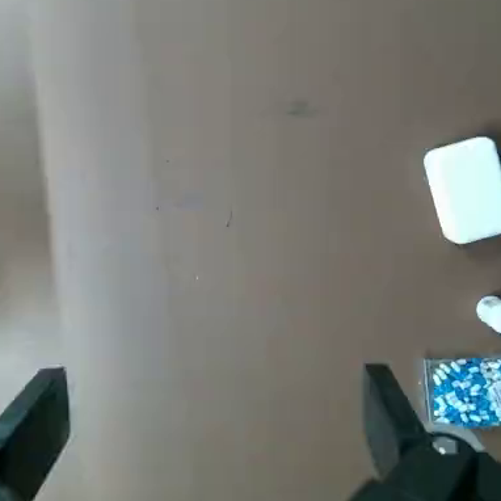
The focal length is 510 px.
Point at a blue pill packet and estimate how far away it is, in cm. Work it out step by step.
Position in the image: (485, 392)
Endpoints: (484, 357), (489, 426)
Apparent size = √((489 - 484)² + (426 - 357)²) = 69 px
True size ≈ 7.9 cm
Depth = focal length × true size / apparent size = 510 × 7.9 / 69 = 58.4 cm
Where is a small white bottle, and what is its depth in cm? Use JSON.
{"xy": [495, 311], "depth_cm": 54.8}
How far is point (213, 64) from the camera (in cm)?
58.7
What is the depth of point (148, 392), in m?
0.602
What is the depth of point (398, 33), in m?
0.578
